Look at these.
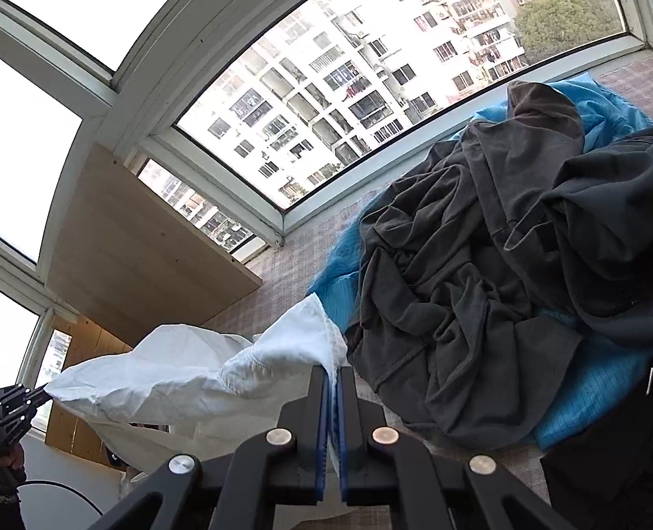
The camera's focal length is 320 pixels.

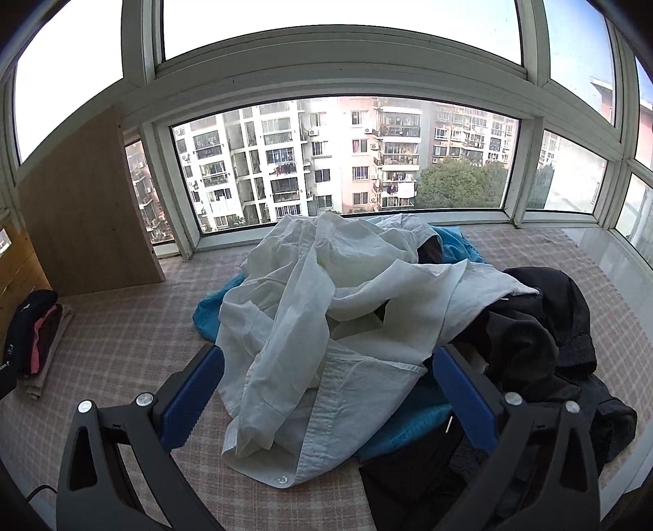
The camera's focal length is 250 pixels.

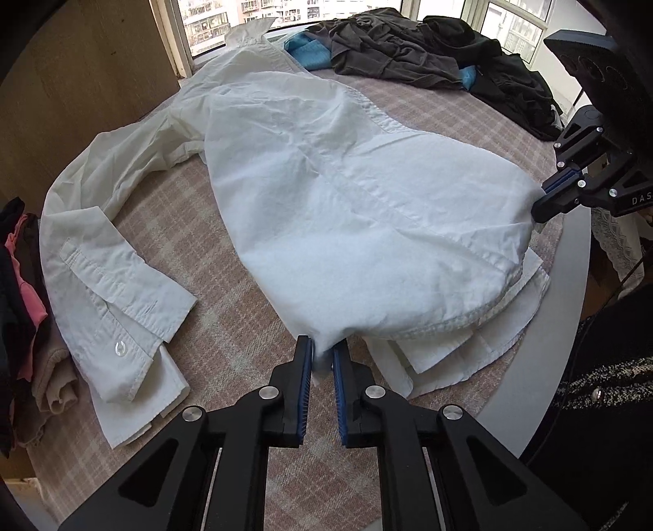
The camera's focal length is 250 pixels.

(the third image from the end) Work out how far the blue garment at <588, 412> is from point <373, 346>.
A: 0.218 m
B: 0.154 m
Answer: A
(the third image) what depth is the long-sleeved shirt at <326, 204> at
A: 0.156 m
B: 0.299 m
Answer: A
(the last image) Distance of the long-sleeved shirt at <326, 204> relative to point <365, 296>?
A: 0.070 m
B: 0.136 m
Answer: A
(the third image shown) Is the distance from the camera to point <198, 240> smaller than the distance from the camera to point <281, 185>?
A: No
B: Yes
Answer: A
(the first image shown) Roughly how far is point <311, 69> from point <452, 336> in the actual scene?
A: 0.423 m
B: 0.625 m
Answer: A
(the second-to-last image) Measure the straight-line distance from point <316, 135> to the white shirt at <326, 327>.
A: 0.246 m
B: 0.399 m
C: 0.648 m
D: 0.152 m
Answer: B
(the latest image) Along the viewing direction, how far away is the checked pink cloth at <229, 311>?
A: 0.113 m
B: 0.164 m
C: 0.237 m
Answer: B
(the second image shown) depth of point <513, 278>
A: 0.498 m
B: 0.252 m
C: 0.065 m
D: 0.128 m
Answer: B
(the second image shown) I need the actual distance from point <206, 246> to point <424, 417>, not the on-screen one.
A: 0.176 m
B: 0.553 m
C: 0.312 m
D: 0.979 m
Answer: B
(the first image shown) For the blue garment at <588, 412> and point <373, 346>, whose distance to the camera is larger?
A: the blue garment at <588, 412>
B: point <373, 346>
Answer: B
